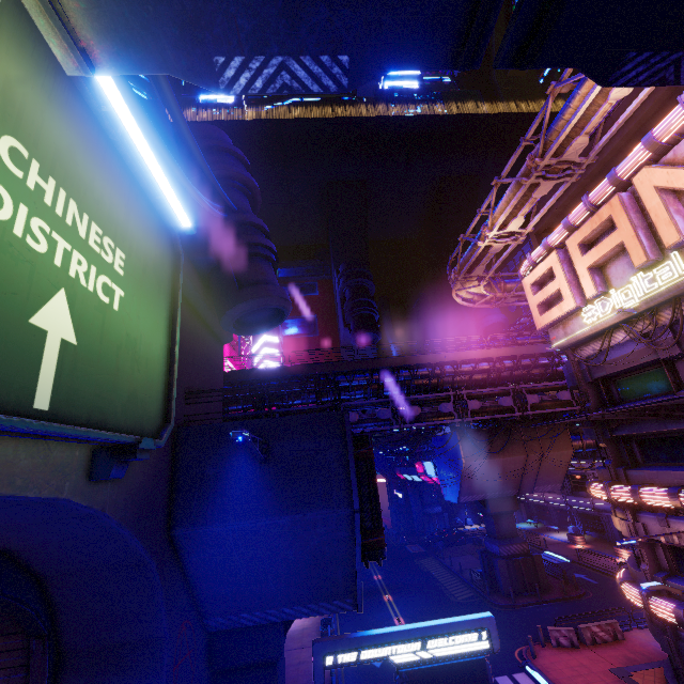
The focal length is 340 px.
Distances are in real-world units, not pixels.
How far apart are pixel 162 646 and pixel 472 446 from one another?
26.5 metres

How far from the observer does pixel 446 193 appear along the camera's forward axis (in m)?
75.2

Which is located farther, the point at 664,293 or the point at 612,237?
the point at 612,237

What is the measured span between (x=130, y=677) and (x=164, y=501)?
3979 millimetres

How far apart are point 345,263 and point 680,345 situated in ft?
201

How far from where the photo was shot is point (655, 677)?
17.4 m

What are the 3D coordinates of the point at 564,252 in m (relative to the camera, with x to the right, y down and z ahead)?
(11.87, -4.75, 18.22)

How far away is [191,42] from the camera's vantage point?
313 cm

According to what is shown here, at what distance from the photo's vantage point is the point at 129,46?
3115 mm

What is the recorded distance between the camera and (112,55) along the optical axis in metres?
3.16

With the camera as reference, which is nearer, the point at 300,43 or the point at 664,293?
the point at 300,43

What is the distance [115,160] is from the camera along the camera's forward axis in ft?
21.8

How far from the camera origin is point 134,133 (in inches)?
253

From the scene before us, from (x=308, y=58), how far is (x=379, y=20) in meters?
0.73

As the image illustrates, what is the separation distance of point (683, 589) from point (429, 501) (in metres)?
43.8

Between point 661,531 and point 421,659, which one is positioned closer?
point 421,659

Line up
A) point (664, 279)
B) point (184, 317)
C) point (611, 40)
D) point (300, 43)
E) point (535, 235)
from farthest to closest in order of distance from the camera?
point (535, 235)
point (664, 279)
point (184, 317)
point (611, 40)
point (300, 43)

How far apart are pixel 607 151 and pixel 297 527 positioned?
23.3 m

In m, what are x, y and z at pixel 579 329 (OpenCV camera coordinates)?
(12.45, -0.64, 17.91)

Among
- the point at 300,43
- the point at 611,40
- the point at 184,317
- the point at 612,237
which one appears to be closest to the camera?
the point at 300,43

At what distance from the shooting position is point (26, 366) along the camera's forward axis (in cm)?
418

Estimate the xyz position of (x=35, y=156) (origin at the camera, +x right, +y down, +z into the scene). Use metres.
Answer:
(-4.13, -2.50, 4.62)

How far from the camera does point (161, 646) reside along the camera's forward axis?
841cm
